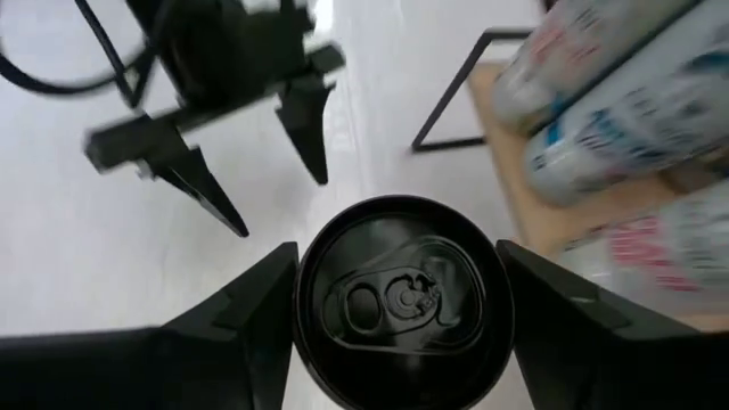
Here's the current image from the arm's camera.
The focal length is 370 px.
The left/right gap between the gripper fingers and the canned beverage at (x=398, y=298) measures 0.2cm to the left.
